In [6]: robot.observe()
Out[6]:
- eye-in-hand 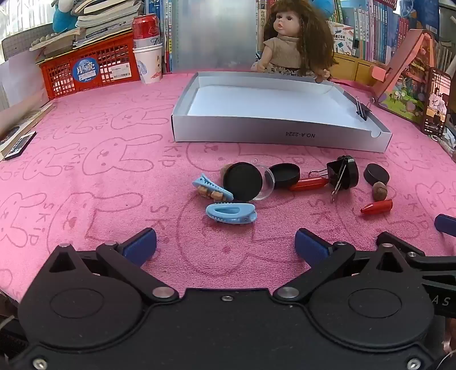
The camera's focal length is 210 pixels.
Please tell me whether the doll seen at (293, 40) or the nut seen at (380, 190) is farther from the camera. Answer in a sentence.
The doll is more distant.
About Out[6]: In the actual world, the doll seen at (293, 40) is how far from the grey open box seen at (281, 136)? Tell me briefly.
Looks like 0.331 meters.
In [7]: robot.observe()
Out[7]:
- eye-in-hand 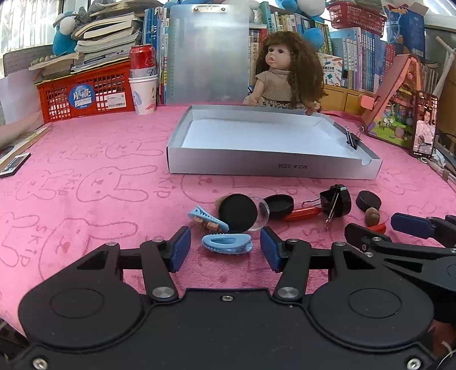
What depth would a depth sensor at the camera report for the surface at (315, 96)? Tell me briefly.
Somewhere near 0.465 meters.
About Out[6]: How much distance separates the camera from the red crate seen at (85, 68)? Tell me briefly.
Around 0.472 meters.
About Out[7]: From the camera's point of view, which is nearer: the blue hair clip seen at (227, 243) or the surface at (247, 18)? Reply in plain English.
The blue hair clip seen at (227, 243), by the look of it.
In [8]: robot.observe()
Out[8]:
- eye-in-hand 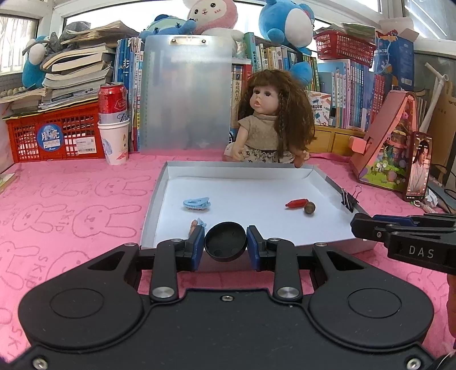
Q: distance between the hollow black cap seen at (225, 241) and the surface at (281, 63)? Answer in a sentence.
I get 0.572 meters.
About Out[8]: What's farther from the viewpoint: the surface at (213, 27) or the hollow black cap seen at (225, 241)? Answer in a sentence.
The surface at (213, 27) is further.
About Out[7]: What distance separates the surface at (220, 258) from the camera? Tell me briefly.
Depth: 0.161 meters.
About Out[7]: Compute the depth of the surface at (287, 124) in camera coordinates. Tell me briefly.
Looks like 0.444 meters.
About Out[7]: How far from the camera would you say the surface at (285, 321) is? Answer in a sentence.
I'd say 0.047 meters.
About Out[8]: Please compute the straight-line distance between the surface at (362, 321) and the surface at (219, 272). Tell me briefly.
Looks like 0.184 meters.
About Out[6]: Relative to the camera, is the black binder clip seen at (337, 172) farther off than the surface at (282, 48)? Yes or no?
No
